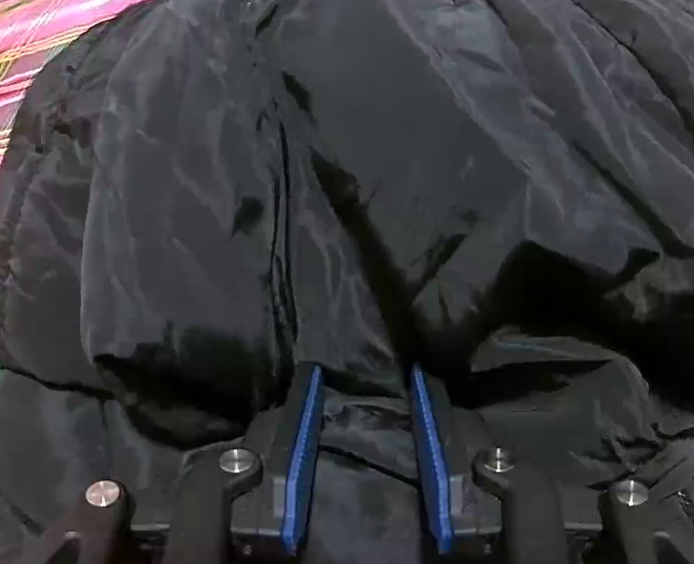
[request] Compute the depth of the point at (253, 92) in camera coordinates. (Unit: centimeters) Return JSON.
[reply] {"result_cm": 11.9}
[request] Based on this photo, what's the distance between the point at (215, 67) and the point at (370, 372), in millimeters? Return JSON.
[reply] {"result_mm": 98}
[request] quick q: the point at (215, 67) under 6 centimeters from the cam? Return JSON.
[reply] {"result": false}
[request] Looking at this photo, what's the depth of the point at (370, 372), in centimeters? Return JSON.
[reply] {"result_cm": 11.2}
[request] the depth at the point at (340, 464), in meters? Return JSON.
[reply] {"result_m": 0.102}
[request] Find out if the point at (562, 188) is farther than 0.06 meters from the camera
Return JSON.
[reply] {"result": true}
